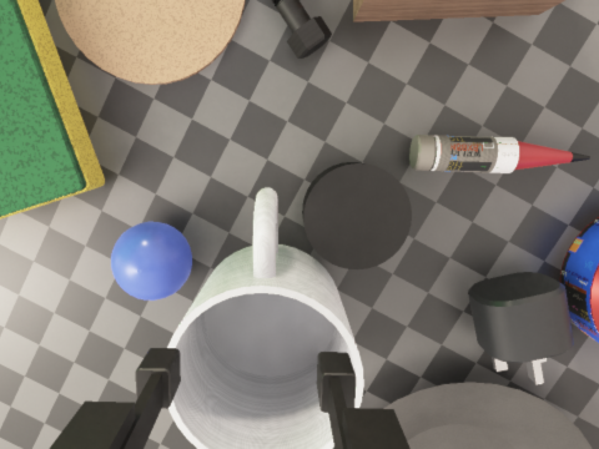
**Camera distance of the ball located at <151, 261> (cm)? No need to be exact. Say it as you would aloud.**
Twenty-two centimetres

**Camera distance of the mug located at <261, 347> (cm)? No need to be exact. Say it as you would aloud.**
Twenty-seven centimetres

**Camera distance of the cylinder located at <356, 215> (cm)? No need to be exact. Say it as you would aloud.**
Twenty-three centimetres

